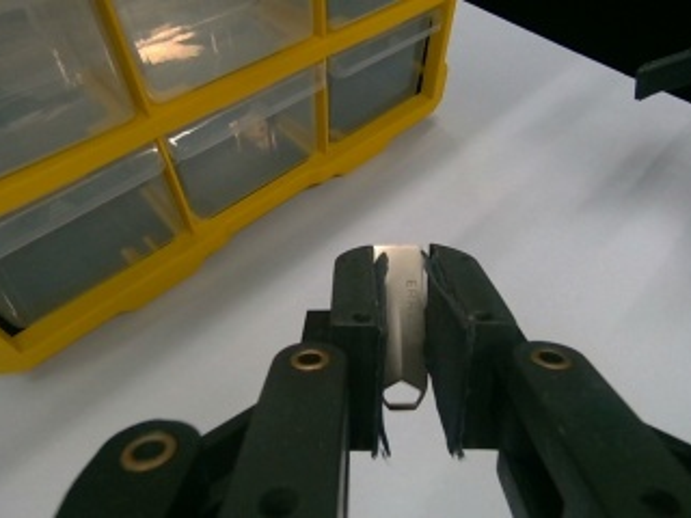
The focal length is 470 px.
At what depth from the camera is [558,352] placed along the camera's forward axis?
0.070 metres

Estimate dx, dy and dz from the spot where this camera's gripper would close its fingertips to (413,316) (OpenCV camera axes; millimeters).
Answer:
(2, 4, -20)

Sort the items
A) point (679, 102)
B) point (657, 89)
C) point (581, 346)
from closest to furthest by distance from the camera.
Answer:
point (581, 346) < point (657, 89) < point (679, 102)

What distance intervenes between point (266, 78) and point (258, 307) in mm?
145

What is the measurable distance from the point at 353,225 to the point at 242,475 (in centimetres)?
31.4

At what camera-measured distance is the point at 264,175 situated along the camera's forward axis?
1.127ft

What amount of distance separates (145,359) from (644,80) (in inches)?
15.38

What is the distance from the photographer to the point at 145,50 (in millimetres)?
223

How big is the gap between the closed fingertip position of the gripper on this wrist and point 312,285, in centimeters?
21.6

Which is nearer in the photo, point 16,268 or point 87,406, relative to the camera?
point 16,268

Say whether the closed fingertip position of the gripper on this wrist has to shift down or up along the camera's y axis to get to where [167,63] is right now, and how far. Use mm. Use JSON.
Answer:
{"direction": "up", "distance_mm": 106}

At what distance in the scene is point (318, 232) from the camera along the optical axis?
35.6 centimetres

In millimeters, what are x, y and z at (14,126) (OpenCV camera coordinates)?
(-143, -57, 203)

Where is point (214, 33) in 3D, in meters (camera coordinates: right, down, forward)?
(-0.068, -0.118, 0.244)

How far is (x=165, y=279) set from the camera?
31.2 cm

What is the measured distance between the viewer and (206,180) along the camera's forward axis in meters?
0.304

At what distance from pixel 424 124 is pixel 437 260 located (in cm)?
36.7

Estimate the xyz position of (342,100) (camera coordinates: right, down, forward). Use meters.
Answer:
(-0.002, -0.120, 0.354)

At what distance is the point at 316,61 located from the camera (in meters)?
0.298

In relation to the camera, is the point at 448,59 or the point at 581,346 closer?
the point at 581,346

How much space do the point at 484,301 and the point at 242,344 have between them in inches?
9.48

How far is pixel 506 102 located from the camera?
45.8 centimetres

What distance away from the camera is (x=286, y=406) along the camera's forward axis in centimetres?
6.1

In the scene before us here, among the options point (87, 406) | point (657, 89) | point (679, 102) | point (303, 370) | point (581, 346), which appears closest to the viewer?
point (303, 370)

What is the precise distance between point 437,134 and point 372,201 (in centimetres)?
10.5

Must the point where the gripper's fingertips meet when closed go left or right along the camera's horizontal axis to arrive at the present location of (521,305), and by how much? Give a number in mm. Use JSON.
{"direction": "right", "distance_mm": 110}
